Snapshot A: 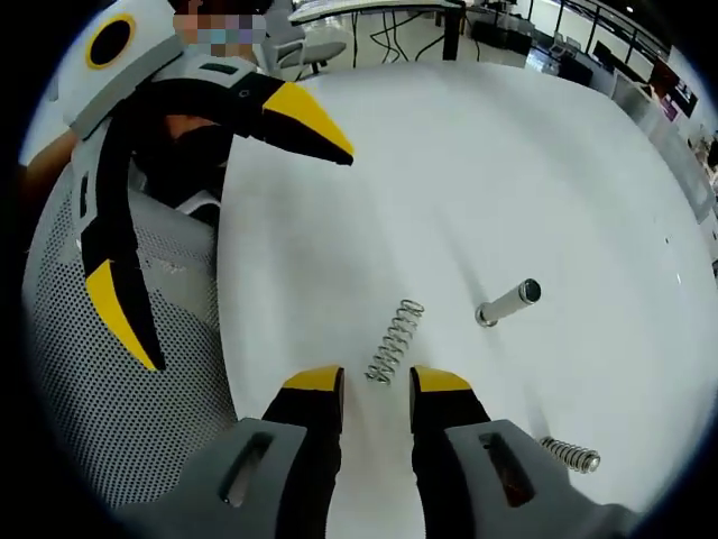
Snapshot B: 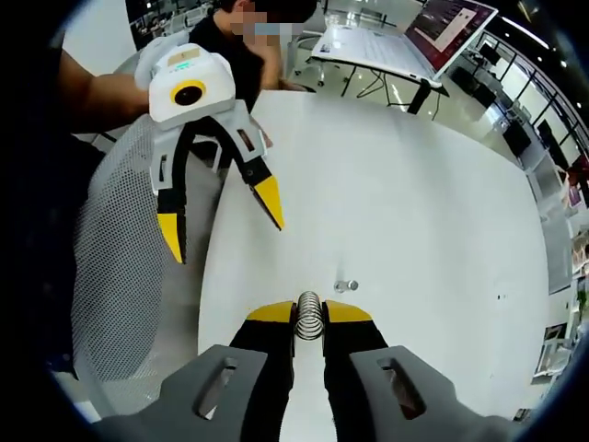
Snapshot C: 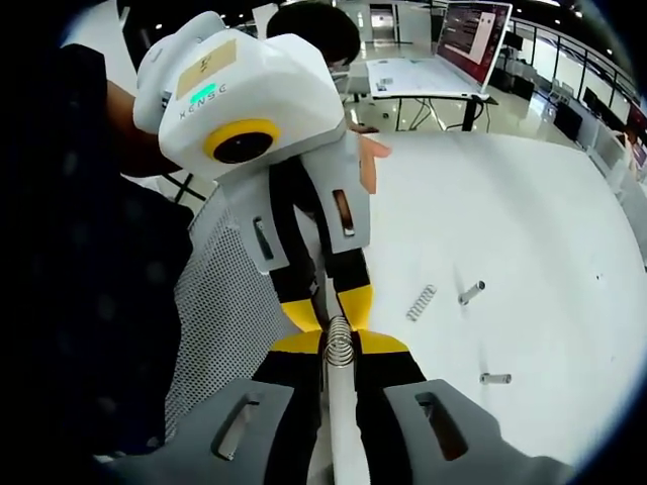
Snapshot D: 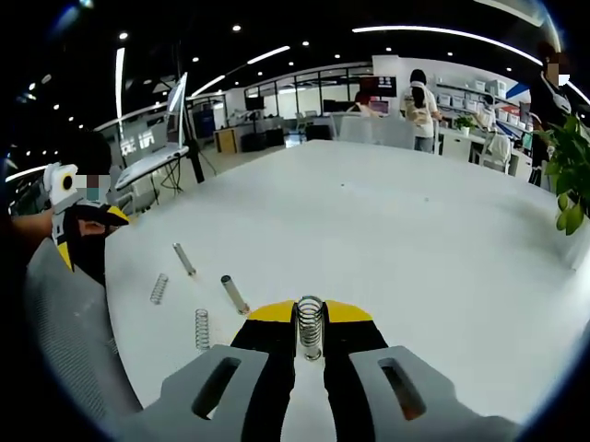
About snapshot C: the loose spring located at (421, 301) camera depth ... 10.2 in
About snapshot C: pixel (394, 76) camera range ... 15.4 in
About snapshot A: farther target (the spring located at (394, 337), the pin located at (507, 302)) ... the spring
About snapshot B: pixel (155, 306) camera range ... 7.5 in
